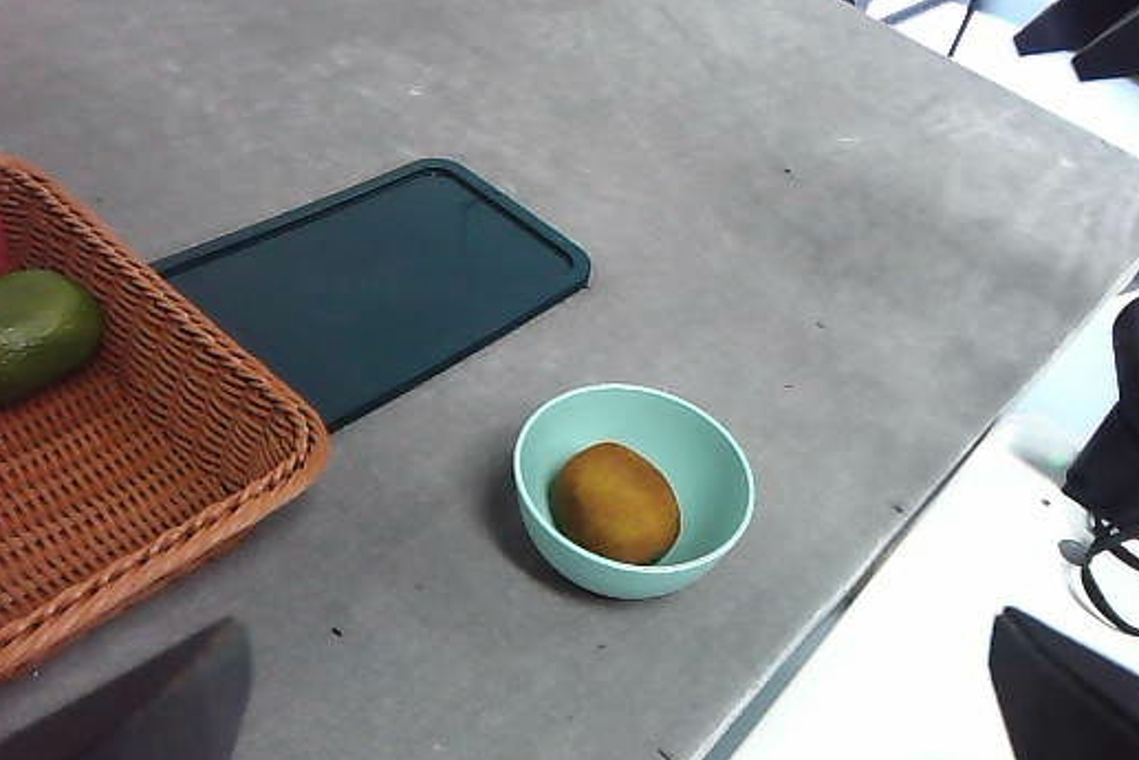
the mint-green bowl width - 119 mm
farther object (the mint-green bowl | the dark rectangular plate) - The dark rectangular plate
